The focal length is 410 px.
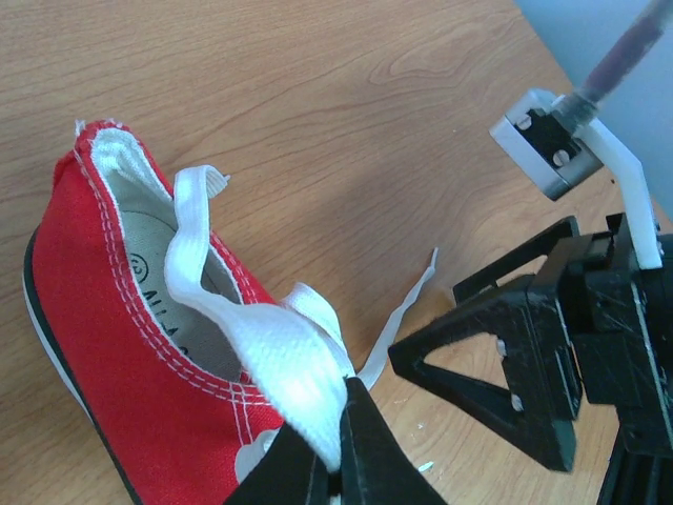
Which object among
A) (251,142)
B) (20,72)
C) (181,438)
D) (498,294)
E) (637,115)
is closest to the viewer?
(181,438)

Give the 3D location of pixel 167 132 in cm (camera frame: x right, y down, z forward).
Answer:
(-8.2, -6.1, 20.3)

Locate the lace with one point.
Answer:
[279, 352]

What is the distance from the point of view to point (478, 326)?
5.87 inches

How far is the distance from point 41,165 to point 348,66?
20.4 cm

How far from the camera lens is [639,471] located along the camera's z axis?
0.300m

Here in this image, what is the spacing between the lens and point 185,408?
115mm

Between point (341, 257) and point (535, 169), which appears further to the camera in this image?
point (341, 257)

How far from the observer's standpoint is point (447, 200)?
29.5 cm

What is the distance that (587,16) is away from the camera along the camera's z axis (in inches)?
20.14

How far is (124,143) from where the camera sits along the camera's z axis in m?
0.116

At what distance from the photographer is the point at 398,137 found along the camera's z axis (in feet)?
0.956

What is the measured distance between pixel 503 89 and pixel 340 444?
1.362ft

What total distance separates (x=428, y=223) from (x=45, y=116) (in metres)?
0.217

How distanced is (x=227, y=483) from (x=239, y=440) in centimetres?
1.3

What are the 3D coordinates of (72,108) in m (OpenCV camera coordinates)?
(-0.117, -0.066, 0.183)

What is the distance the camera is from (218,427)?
0.115 m

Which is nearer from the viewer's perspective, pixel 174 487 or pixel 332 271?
pixel 174 487
